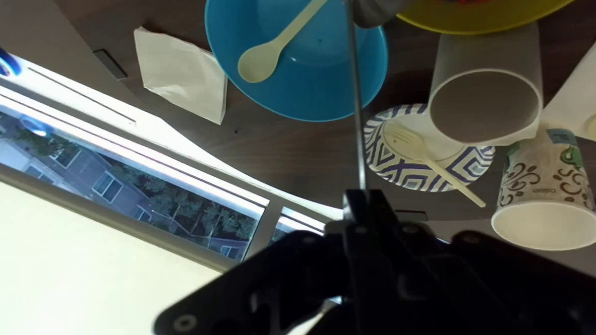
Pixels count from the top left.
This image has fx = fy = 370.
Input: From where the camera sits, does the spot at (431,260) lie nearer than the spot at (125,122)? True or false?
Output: True.
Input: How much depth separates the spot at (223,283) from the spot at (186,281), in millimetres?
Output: 760
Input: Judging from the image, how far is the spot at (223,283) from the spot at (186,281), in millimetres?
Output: 831
